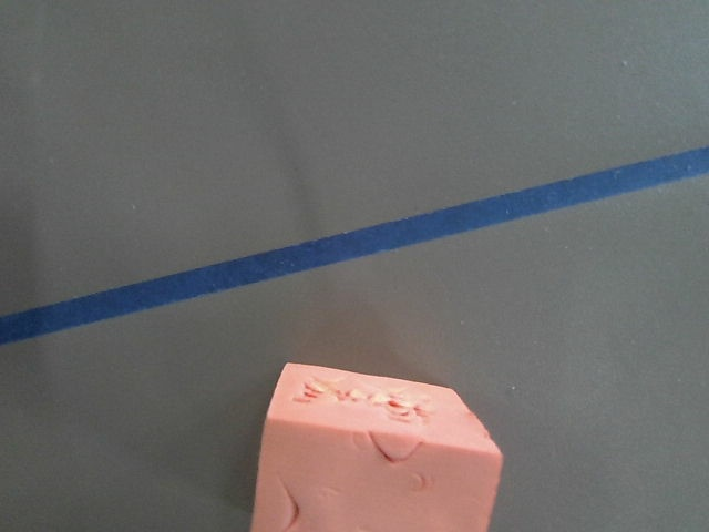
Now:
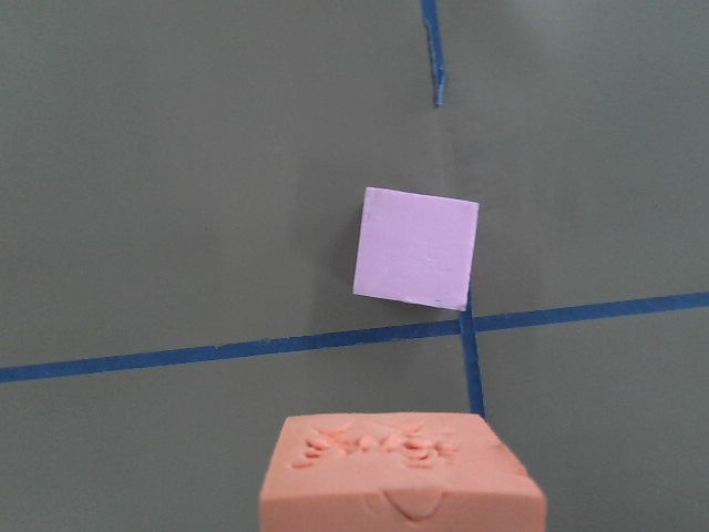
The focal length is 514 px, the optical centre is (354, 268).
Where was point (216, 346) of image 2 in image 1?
out of view
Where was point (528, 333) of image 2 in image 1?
[33, 349]
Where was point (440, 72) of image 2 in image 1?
out of view
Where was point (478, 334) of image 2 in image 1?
out of view
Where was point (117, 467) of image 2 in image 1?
out of view
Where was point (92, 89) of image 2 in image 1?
out of view
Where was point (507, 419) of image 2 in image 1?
[21, 511]
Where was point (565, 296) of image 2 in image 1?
[91, 272]
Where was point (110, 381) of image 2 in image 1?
out of view
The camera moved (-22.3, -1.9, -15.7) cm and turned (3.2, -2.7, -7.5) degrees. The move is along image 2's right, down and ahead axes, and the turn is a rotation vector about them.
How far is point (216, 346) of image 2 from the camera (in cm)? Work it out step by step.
Same point in image 1: out of view, so can't triangulate
Estimated depth ≈ 34.2 cm
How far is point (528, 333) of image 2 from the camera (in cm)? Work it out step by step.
Same point in image 1: (33, 349)
Lens distortion: small
With the camera's turn undone = (33, 349) rotated by (-3.2, 2.7, 7.5) degrees = (54, 336)
Parallax in x = 54 - 528 = -474 px
Pixels from centre = 54 - 354 = -300 px
Depth = (focal length * move right - pixels from centre * move ahead) / parallax = (514 * (-22.3) - (-300) * (-15.7)) / (-474) = (-11462.2 - 4710) / (-474) = -16172.2 / (-474) = 34.1 cm
